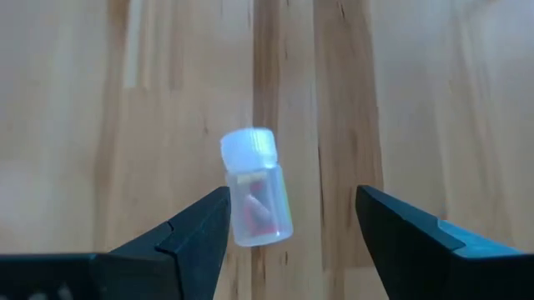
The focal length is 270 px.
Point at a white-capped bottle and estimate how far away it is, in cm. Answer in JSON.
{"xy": [262, 225], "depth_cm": 14.7}
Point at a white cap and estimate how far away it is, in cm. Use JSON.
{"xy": [249, 153], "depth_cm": 14.7}
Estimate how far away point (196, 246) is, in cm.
6.8
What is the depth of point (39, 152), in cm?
16.9
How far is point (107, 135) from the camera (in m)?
0.173
